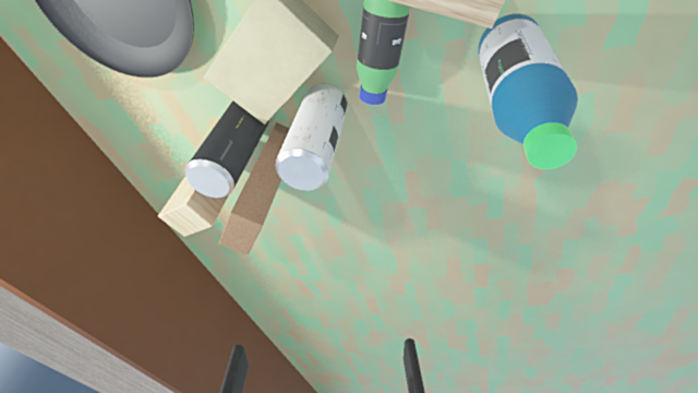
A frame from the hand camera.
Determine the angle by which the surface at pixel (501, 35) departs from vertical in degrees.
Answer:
0
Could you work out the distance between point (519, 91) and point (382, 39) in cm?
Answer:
13.9
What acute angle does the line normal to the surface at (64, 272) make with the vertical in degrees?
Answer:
90
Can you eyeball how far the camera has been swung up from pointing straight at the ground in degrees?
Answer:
46
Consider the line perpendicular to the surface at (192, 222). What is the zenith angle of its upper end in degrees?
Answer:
0
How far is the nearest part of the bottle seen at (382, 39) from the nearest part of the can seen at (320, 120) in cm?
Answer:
2.3
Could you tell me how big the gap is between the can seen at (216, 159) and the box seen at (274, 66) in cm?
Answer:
0.5
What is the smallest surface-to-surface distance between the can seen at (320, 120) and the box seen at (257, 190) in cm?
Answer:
3.6
